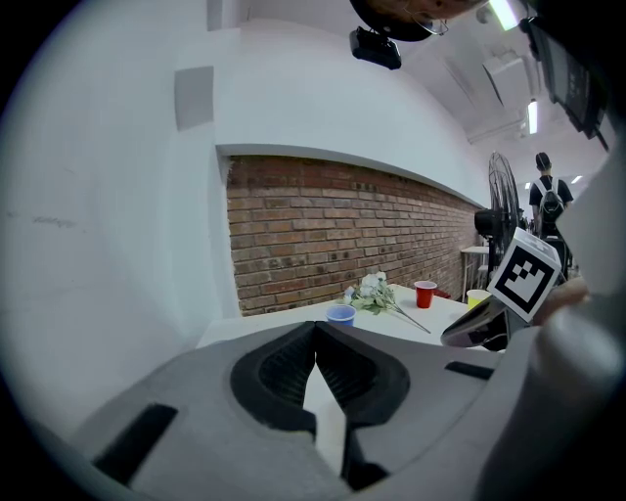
I'd like the distance from the camera to pixel x=354, y=114. Roughly is fine. Say it as you would aloud. Sixty-four centimetres
By how much does the camera's distance to pixel x=389, y=249 exceed its distance to pixel x=215, y=332? Roughly is fine. Say it as you would aloud. Sixty centimetres
What is the distance between the camera and pixel x=364, y=299? Roughly is fine. Say it as you would aloud. Forty-six centimetres
Depth order question: does pixel x=364, y=215 come after pixel x=325, y=373 going away from the camera? Yes or no? Yes
Is pixel x=277, y=184 less than 40 centimetres away from where the picture was taken? Yes or no? No
Pixel x=325, y=373 from pixel x=389, y=249, distance? Roughly is fine. Say it as you would aloud. One hundred one centimetres
